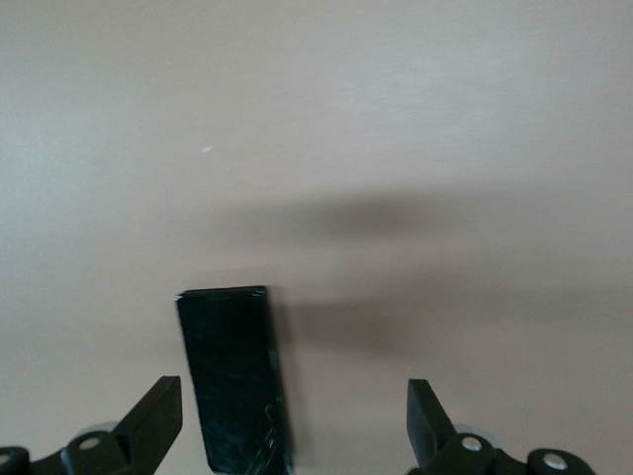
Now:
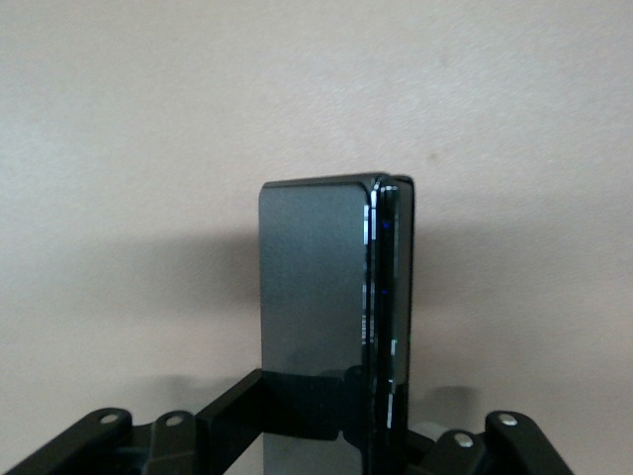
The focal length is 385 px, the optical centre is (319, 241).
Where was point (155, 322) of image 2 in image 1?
[171, 336]
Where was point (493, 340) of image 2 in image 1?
[329, 349]
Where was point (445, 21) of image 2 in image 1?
[293, 200]
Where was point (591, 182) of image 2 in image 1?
[368, 276]
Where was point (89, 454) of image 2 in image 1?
on the gripper
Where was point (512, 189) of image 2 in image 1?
[331, 278]
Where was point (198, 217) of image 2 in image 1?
[186, 288]
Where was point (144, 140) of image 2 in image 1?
[159, 252]
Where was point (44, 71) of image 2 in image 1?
[110, 220]
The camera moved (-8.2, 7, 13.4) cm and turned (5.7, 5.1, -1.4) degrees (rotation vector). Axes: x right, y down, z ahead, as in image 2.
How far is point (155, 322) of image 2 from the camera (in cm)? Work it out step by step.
Same point in image 1: (171, 336)
Lens distortion: small
Without the rotation = (171, 336) rotated by (-5.7, -5.1, 1.4) degrees = (122, 378)
Parallax in y = 378 - 322 = 56 px
Pixels from centre = 378 - 241 = 137 px
Depth = (focal length · move down - pixels from centre · move ahead) / parallax = (385 · 7 - 137 · 13.4) / 56 = (2695 - 1835.8) / 56 = 859.2 / 56 = 15.3 cm
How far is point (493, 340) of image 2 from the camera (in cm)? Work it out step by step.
Same point in image 1: (329, 349)
Lens distortion: small
Without the rotation = (329, 349) rotated by (-5.7, -5.1, 1.4) degrees = (291, 392)
Parallax in x = 291 - 493 = -202 px
Pixels from centre = 291 - 319 = -28 px
Depth = (focal length · move right - pixels from centre · move ahead) / parallax = (385 · (-8.2) - (-28) · 13.4) / (-202) = (-3157 - (-375.2)) / (-202) = -2781.8 / (-202) = 13.8 cm
